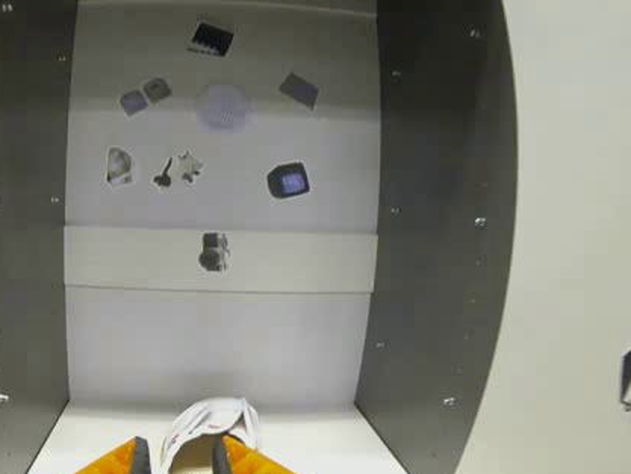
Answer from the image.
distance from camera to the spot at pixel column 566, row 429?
214 mm

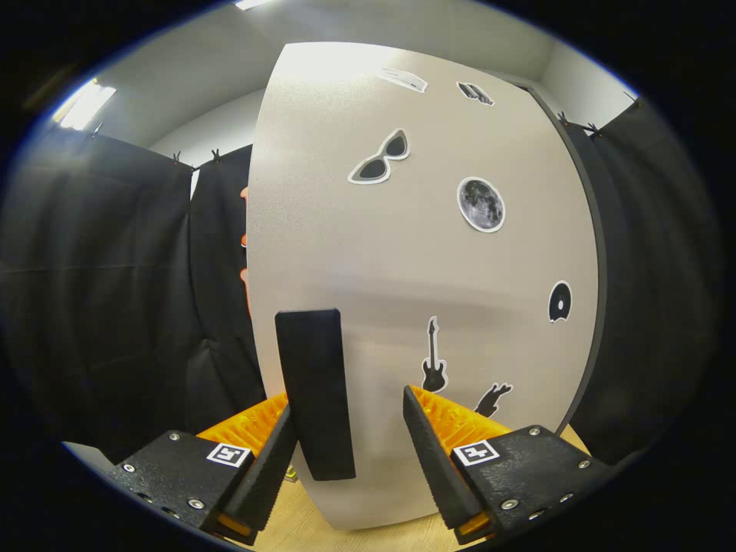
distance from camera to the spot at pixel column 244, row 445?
71 mm

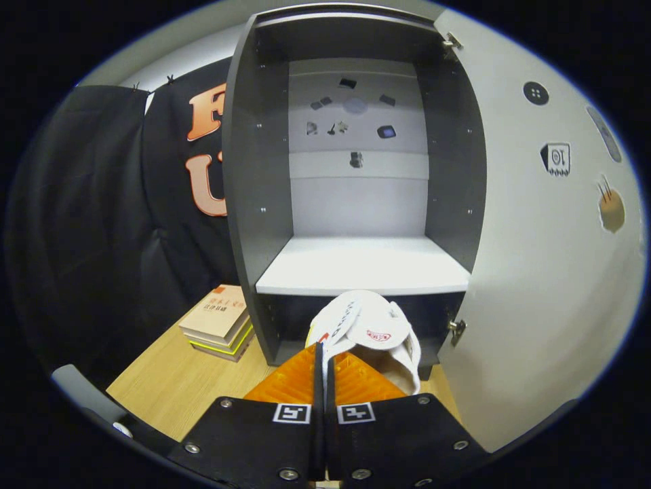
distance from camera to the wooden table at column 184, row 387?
346 mm

